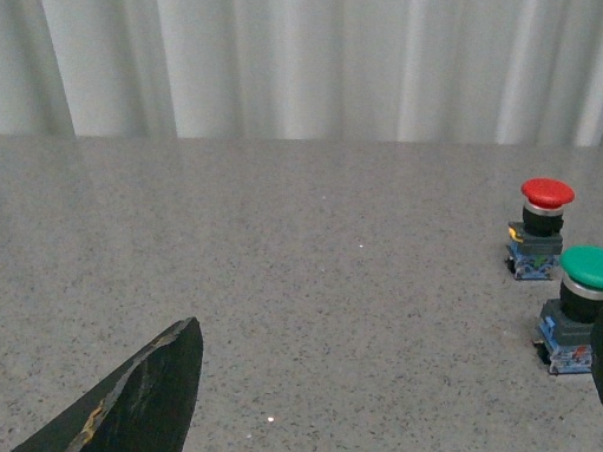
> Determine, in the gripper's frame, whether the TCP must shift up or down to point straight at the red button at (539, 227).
Down.
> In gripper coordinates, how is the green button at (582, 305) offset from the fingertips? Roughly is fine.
128 mm to the right, 103 mm down and 135 mm forward.
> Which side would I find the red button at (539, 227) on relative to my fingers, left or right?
Right.
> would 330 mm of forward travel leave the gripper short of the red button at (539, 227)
No.
